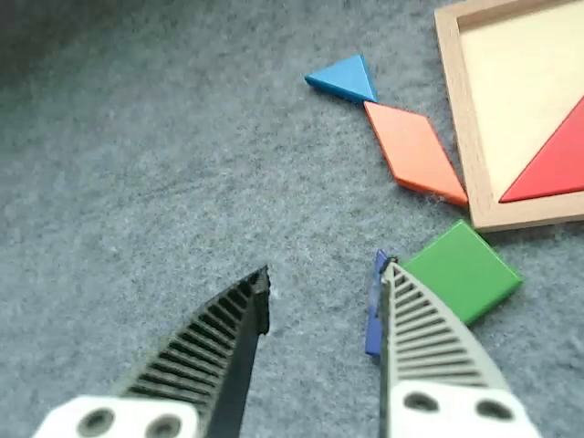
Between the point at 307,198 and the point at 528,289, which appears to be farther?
the point at 307,198

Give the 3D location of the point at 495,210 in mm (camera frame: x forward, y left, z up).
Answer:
(175, -86, 4)

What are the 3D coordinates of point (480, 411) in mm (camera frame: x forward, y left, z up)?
(73, -34, -34)

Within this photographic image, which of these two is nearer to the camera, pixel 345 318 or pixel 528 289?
pixel 528 289

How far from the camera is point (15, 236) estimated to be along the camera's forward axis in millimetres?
311

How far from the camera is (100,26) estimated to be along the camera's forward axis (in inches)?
14.02

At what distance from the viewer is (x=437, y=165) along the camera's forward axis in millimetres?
191

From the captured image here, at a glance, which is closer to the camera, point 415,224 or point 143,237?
point 415,224

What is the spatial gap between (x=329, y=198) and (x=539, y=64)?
0.384 feet

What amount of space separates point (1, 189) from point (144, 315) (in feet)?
0.643

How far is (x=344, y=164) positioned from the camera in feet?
0.724

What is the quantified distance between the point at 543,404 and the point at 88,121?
1.094 feet

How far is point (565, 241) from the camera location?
170 mm

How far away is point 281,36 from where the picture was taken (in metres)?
0.267

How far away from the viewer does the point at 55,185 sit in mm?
311

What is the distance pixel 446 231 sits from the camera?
181 mm

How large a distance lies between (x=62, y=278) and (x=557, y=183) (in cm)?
28.9

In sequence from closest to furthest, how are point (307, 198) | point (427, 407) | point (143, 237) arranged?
1. point (427, 407)
2. point (307, 198)
3. point (143, 237)

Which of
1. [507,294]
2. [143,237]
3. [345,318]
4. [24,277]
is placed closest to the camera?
[507,294]

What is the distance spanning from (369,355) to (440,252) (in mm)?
56

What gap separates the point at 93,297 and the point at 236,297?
0.186 metres

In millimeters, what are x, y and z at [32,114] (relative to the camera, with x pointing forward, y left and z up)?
(354, 222, 90)

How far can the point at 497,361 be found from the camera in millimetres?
166
